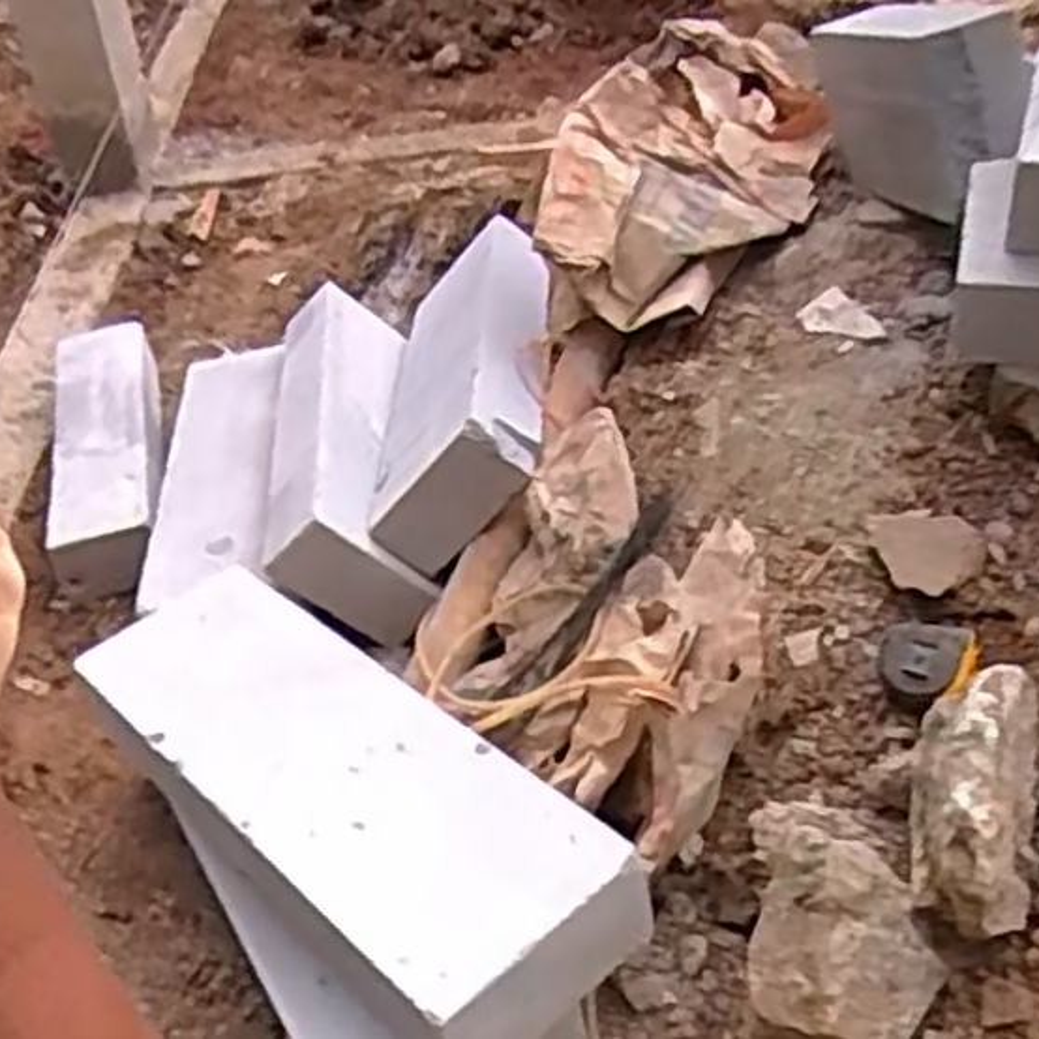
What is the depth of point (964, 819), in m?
0.914
